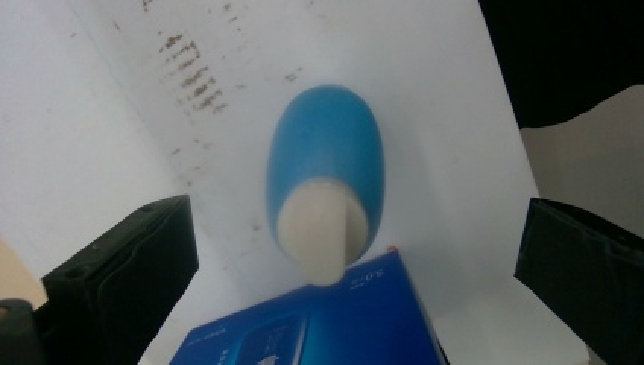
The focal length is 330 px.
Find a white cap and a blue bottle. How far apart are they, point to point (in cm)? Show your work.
White cap: at (322, 228), depth ≈ 11.1 cm
Blue bottle: at (325, 184), depth ≈ 11.8 cm
Offset in the image plane ≈ 1.5 cm
Depth offset = 11.8 - 11.1 = 0.7 cm
Distance = sqrt(offset in the image plane^2 + depth offset^2) = sqrt(1.5^2 + 0.7^2) = 1.7 cm
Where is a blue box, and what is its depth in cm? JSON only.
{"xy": [351, 323], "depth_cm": 25.7}
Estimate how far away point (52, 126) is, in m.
0.300
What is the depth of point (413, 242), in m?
0.321
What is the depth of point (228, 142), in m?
0.299
